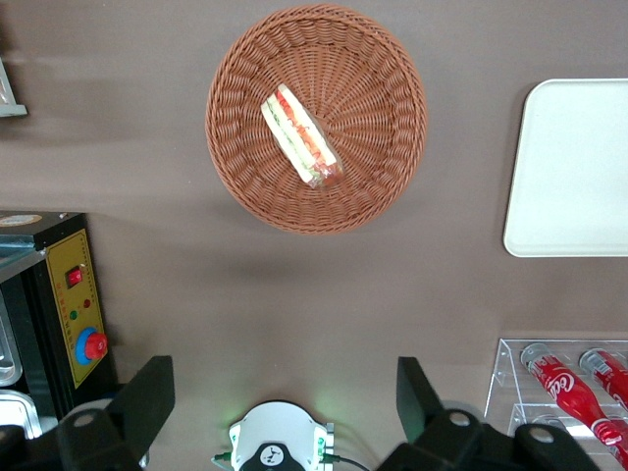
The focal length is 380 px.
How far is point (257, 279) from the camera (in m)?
0.638
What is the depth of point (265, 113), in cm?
51.1
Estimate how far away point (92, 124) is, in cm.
55.7
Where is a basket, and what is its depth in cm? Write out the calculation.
Pixel: (372, 88)
Edge pixels: (205, 119), (426, 119)
Size in pixels = 426 - 205 = 221 px
True size ≈ 29.1 cm
Distance from the camera = focal length × true size / size in pixels = 380 × 29.1 / 221 = 50.0 cm
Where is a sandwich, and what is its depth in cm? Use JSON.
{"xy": [302, 135], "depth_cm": 47.0}
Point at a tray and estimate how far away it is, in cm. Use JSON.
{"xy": [574, 167], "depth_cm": 56.8}
